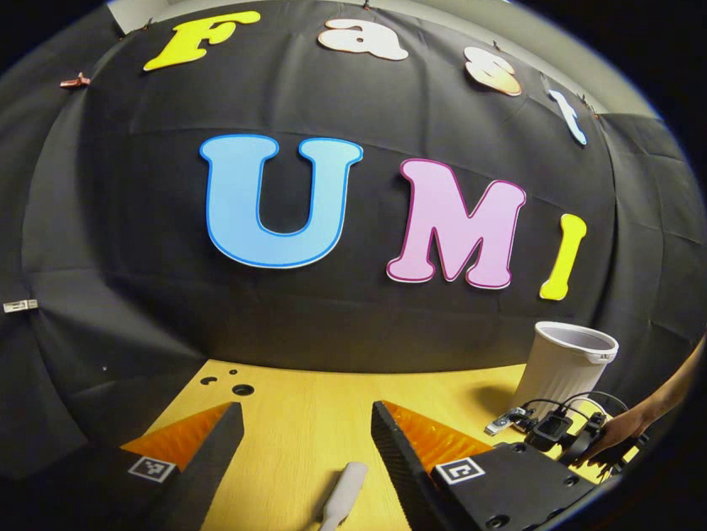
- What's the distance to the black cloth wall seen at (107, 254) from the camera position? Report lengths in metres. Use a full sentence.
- From the viewpoint of this photo, the black cloth wall seen at (107, 254) is 0.434 m away.
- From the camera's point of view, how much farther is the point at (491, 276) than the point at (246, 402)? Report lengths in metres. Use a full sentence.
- The point at (491, 276) sits deeper in the scene than the point at (246, 402), by 0.140 m.
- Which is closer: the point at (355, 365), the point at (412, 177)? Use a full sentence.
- Of the point at (355, 365) and the point at (412, 177), the one in front from the camera's view is the point at (412, 177).
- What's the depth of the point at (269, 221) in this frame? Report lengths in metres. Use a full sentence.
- The camera is separated from the point at (269, 221) by 0.493 m.
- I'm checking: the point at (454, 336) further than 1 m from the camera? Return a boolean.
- false
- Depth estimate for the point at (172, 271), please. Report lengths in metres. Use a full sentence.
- Looking through the camera, the point at (172, 271) is about 0.477 m away.
